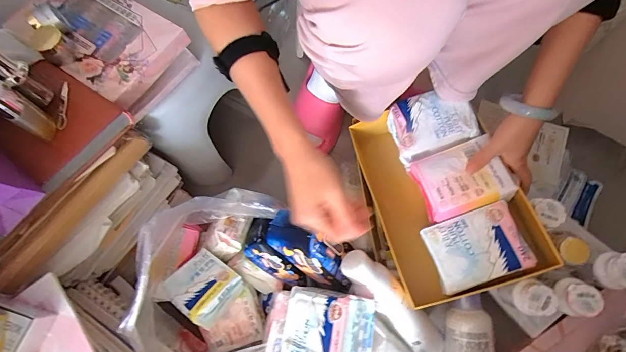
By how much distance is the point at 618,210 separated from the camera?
625 mm

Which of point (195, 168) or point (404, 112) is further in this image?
point (195, 168)

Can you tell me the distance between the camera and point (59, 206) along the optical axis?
1.465ft

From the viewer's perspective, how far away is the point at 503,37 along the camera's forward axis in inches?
12.11

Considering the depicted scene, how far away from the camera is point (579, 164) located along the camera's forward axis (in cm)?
73.3

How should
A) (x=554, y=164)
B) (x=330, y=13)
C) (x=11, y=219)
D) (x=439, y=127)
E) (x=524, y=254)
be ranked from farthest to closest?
(x=554, y=164)
(x=439, y=127)
(x=524, y=254)
(x=11, y=219)
(x=330, y=13)

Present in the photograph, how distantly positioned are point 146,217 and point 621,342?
765 mm

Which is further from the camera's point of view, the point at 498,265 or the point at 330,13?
the point at 498,265

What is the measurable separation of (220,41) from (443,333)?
0.559 meters

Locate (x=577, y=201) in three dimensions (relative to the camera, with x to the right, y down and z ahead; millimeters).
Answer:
(529, 51, 626)

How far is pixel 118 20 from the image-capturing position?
0.501 metres

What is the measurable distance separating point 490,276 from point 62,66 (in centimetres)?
64.9

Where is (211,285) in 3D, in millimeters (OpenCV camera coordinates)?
(-154, 167, 518)

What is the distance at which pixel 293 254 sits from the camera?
1.573 feet

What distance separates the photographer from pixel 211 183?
0.711m

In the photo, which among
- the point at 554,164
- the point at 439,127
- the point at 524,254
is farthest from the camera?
the point at 554,164

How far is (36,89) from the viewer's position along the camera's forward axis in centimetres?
41.4

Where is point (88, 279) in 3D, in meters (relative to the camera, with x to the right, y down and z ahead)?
(-0.348, 0.161, 0.540)

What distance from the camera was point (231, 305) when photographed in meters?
0.567

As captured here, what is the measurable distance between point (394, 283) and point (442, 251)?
3.24 inches

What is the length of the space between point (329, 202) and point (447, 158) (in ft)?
0.758

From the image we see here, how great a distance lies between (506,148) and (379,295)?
0.875 ft
